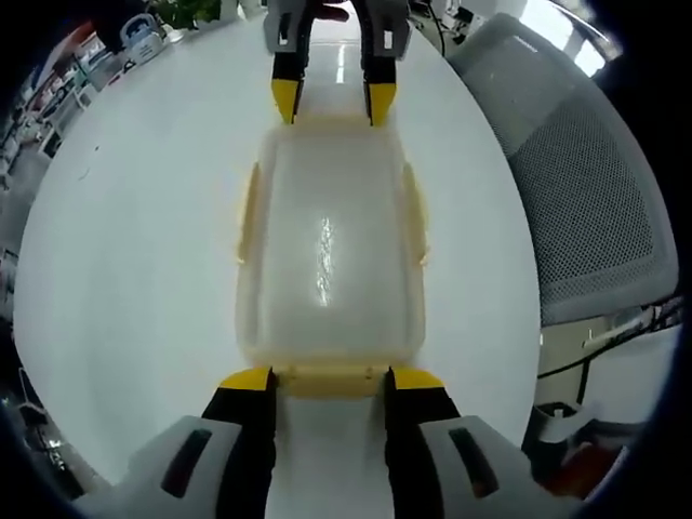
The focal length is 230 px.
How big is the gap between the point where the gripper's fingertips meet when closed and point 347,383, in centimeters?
2.1

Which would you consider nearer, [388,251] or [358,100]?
[388,251]

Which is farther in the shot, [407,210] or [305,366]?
[407,210]

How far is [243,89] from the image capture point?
194mm

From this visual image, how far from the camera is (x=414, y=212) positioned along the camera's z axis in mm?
152

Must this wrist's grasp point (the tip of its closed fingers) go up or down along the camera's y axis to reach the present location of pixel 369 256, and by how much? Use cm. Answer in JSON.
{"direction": "up", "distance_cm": 5.4}

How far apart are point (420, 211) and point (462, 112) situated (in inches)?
6.23

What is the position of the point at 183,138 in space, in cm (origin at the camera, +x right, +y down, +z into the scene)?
(-16.9, -13.1, 17.4)

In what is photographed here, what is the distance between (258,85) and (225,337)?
0.26m

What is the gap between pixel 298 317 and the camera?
0.13 metres

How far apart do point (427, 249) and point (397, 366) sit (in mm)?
78

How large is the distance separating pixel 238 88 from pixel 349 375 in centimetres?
31.1

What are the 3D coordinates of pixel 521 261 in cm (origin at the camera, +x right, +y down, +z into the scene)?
(14.8, -0.1, 14.6)

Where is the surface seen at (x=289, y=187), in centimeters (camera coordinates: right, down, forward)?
(-3.8, -5.3, 15.5)

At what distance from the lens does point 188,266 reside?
0.456 ft

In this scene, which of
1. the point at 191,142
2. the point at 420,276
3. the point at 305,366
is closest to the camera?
the point at 305,366

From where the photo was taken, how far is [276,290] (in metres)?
0.14

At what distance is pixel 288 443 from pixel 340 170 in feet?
0.64

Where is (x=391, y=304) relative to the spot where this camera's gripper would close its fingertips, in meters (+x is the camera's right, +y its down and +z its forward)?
(0.033, -0.025, 0.011)

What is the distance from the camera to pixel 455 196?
0.16 m

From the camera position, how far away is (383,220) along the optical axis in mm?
150

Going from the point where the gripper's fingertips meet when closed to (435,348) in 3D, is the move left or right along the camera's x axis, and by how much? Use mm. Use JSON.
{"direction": "right", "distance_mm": 61}

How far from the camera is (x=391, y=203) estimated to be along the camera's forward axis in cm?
15.3

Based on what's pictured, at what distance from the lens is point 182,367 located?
120 millimetres

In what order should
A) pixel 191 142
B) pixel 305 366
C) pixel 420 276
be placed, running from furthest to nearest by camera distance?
pixel 191 142
pixel 420 276
pixel 305 366

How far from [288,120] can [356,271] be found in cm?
13.5
